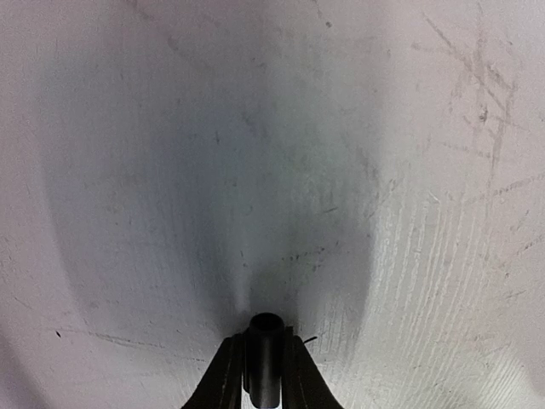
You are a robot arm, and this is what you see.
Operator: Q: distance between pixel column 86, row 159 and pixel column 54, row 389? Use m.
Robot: 0.161 m
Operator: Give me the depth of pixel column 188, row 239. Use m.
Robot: 0.087 m
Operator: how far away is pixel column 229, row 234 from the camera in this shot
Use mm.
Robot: 86 mm
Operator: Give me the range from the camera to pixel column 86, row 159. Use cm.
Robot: 8.2 cm
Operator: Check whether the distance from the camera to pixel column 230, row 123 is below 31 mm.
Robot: no
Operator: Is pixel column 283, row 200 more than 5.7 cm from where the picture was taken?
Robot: yes
